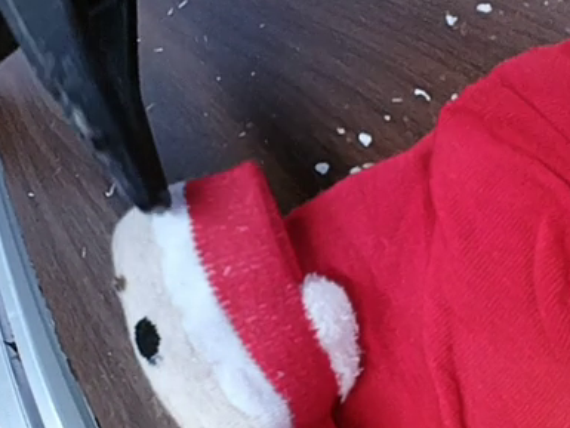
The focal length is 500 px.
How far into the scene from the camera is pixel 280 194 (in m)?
0.133

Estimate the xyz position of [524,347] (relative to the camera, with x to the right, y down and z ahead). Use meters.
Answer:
(0.042, 0.023, 0.079)

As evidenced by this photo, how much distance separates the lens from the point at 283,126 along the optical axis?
0.141 metres

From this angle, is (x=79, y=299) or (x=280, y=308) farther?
(x=79, y=299)

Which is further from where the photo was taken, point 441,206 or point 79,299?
point 79,299

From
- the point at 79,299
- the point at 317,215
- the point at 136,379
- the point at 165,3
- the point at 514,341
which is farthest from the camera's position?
the point at 165,3

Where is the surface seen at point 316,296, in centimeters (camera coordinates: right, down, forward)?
(0.6, 1.6, 9.4)

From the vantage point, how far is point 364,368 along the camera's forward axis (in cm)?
9.5

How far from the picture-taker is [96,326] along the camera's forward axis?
0.507 ft

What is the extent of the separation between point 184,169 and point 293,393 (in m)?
0.092

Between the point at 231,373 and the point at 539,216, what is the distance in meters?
0.062

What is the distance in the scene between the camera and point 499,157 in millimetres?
90

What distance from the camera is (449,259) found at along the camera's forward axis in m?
0.092

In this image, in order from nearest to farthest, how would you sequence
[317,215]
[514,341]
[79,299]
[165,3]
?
[514,341] → [317,215] → [79,299] → [165,3]

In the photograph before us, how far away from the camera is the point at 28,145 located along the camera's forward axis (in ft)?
0.754

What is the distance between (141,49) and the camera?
200 millimetres

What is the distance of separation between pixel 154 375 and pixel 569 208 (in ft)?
0.268

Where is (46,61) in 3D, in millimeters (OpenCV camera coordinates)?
(-39, -25, 73)

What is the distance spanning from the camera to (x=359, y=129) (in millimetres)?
127

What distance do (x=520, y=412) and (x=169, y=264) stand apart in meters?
0.068

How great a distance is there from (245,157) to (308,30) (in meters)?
0.045

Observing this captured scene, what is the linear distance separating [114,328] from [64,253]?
0.047 m
